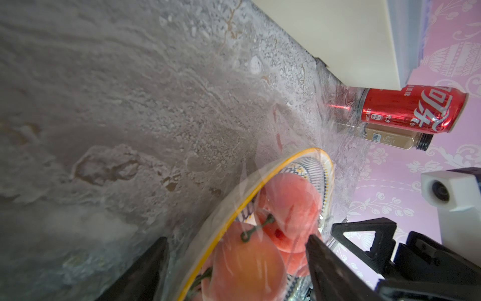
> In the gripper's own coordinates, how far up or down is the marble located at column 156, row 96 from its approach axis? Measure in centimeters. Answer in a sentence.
The TCP, moving up or down in gripper coordinates to center on the marble located at column 156, row 96, needs to go 7.3 cm up.
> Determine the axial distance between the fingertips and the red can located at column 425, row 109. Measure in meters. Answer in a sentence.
The approach-axis offset between the TCP and the red can located at column 425, row 109 is 0.176 m.
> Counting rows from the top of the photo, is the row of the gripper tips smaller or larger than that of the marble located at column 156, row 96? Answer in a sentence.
The row number is larger for the gripper tips.
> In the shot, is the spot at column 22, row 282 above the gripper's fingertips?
No.
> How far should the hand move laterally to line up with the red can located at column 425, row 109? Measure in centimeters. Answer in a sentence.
Compared with the fingertips, the red can located at column 425, row 109 sits off to the side by 26.7 cm to the right.
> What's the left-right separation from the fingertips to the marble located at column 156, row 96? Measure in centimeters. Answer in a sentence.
Centering the tool tip on the marble located at column 156, row 96 calls for a sideways translation of 3.7 cm to the left.
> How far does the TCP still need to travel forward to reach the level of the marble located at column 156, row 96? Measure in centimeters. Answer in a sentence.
The remaining forward travel before the fingers are even with the marble located at column 156, row 96 is 1.4 cm.
